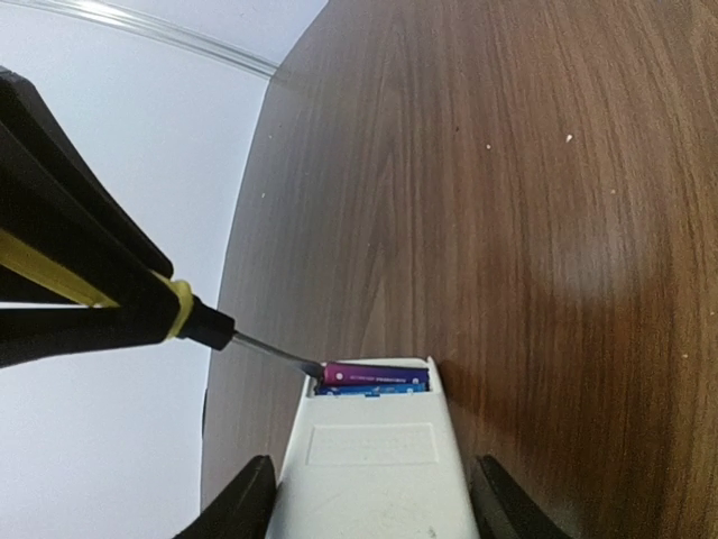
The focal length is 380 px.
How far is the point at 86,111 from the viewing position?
1.612ft

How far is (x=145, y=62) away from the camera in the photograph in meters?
0.558

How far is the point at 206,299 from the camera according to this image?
1.885 feet

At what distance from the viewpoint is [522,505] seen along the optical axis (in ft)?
0.214

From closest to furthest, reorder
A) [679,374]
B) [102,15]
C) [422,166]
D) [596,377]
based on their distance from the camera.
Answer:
[679,374] < [596,377] < [422,166] < [102,15]

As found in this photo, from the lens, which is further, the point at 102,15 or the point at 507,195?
the point at 102,15

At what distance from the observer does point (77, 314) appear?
7.4cm

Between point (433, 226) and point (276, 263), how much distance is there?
21.5 centimetres

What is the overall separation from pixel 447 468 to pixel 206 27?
826 millimetres

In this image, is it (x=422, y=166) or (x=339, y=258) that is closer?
(x=422, y=166)

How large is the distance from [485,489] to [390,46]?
0.301 metres

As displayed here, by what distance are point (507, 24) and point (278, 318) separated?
28.2cm

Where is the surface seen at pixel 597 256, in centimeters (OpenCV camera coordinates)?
(7.6, -0.8, 10.9)

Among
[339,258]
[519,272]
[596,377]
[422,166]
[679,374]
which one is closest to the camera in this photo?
[679,374]

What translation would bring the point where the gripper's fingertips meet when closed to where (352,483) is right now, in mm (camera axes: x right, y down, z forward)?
(-5, 3, 1)

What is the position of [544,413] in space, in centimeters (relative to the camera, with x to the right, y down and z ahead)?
(6.0, 4.5, 11.3)

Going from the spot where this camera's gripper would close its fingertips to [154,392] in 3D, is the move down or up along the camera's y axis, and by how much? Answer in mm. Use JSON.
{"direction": "down", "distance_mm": 121}

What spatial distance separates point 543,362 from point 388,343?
0.088 meters

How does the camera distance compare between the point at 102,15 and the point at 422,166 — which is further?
the point at 102,15

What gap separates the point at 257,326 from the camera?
1.210ft

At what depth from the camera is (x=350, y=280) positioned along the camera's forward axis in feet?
0.774

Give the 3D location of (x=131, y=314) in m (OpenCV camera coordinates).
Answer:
(-0.059, 0.008, 0.081)

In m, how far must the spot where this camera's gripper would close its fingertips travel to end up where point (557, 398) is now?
0.066

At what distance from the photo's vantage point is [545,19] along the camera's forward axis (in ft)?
0.456

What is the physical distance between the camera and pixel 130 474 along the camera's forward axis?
0.460 m

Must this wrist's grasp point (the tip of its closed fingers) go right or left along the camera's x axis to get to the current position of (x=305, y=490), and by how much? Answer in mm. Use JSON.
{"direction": "left", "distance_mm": 18}

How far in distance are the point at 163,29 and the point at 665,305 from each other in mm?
862
